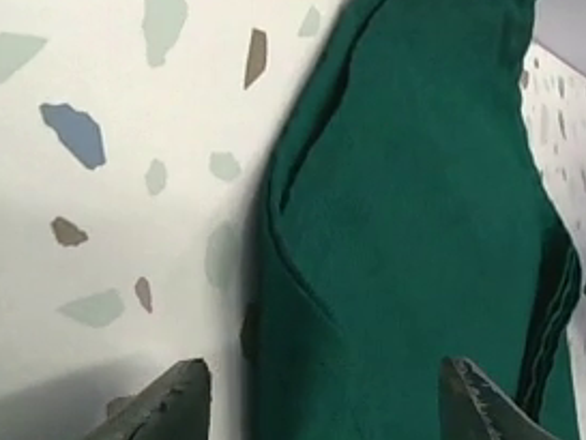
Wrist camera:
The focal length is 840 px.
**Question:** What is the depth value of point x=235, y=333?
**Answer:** Around 185 mm

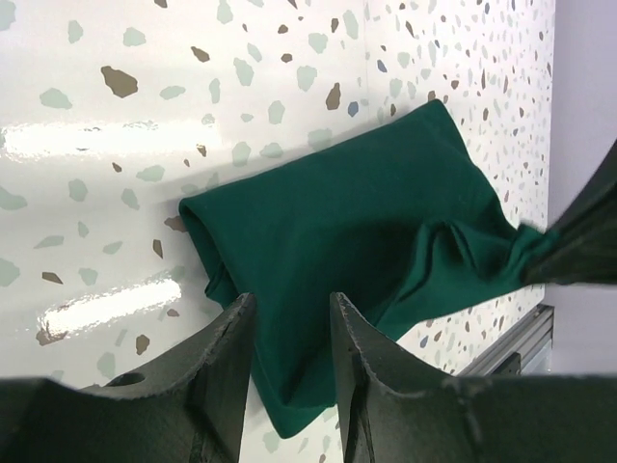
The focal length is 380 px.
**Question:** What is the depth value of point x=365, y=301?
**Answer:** Around 283 mm

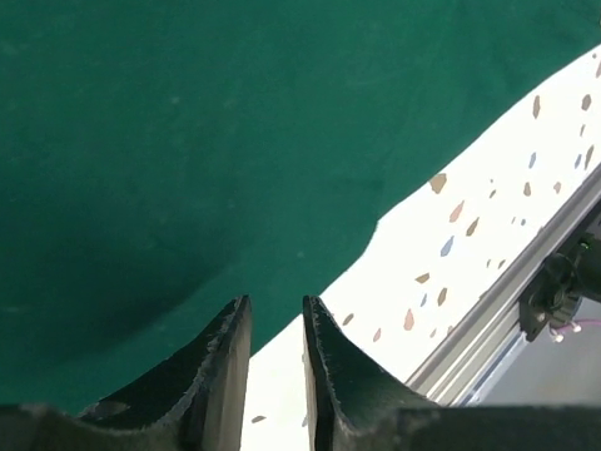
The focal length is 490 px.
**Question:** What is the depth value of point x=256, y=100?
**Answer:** Around 180 mm

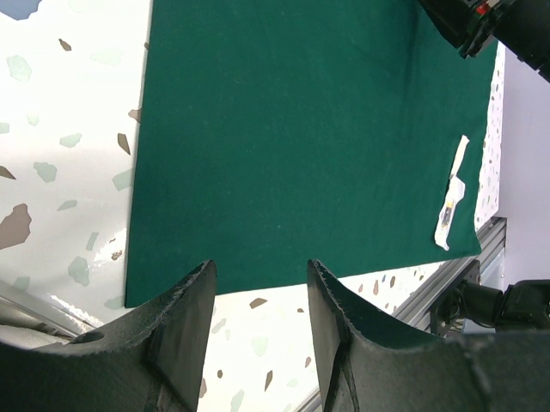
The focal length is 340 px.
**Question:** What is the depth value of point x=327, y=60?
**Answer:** Around 294 mm

